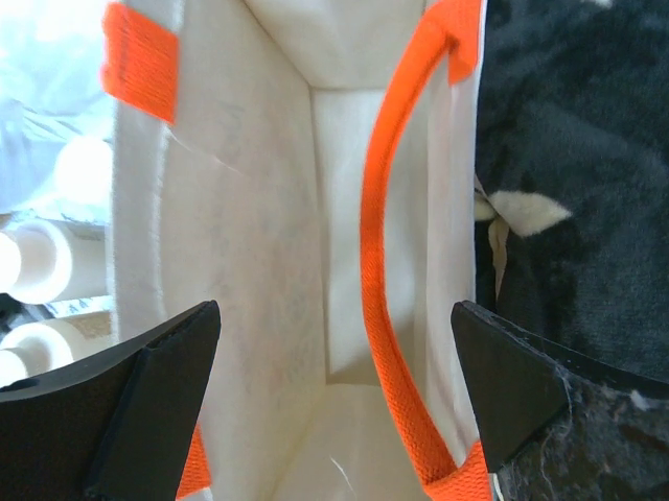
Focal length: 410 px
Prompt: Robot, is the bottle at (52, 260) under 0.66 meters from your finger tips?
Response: yes

